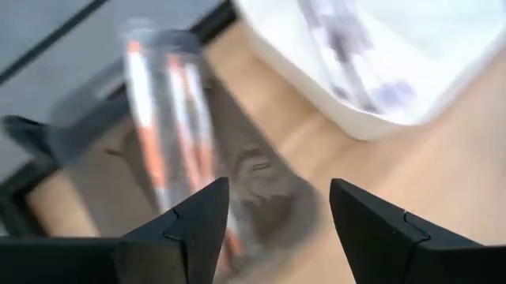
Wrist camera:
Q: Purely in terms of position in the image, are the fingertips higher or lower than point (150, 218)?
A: Higher
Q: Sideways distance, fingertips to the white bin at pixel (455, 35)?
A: Right 185 mm
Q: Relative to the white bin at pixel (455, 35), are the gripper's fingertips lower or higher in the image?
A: Lower
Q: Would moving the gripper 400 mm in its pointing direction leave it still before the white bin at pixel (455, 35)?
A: Nope
